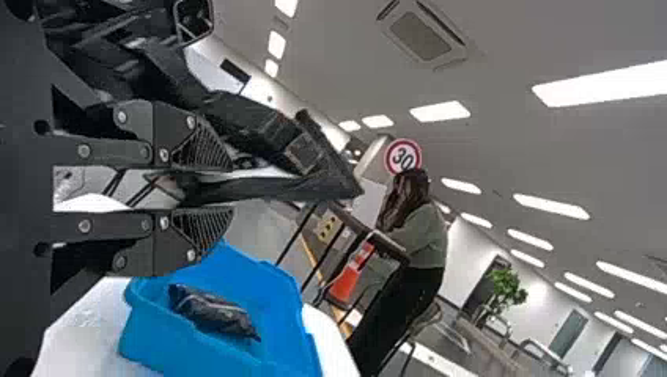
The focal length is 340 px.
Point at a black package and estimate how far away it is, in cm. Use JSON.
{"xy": [216, 314], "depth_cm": 45.8}
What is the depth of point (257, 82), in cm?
697.9
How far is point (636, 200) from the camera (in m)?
3.50
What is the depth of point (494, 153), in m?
4.42
